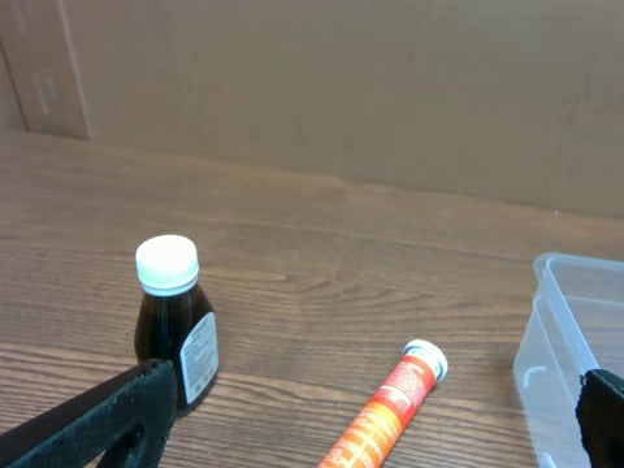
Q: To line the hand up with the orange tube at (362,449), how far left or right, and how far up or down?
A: Left: 7 millimeters, down: 130 millimeters
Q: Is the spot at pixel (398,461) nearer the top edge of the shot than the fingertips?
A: No
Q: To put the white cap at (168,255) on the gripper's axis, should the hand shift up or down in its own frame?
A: Down
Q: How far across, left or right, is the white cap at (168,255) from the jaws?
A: Left: 106 millimeters
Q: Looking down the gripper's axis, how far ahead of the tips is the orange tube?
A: About 82 millimeters
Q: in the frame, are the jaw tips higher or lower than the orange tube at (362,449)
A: Higher
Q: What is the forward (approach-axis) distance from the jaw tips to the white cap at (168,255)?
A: About 118 millimeters
